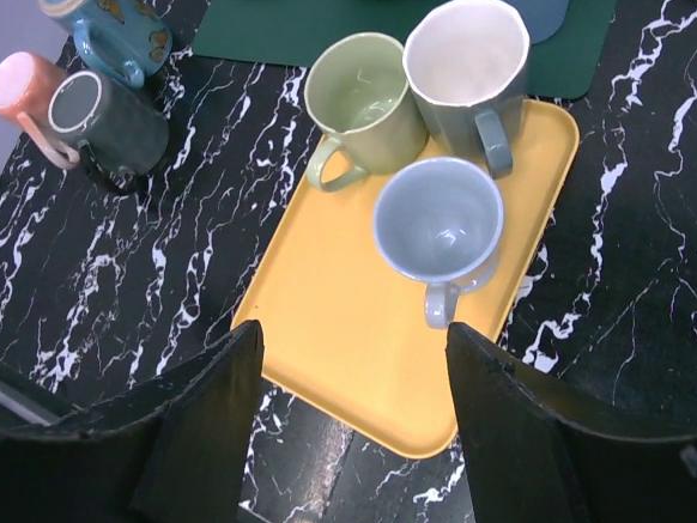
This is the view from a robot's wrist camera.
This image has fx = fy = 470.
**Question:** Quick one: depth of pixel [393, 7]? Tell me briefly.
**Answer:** Around 47.8 centimeters.

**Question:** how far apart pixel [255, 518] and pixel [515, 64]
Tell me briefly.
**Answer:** Around 40.0 centimeters.

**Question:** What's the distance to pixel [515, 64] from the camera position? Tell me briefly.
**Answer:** Around 29.6 centimeters.

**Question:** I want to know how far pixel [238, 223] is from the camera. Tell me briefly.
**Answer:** 47.6 centimeters.

